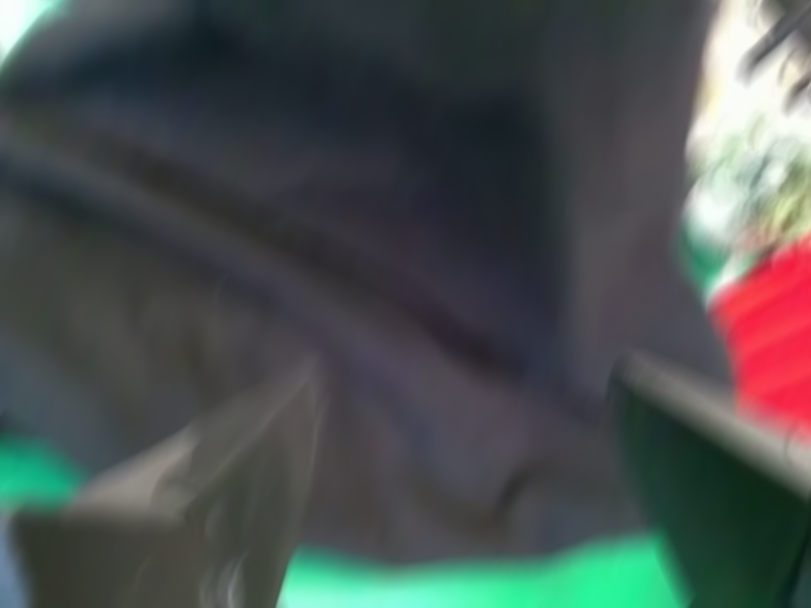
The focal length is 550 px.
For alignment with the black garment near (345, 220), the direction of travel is left.
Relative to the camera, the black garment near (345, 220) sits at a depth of 22 cm.
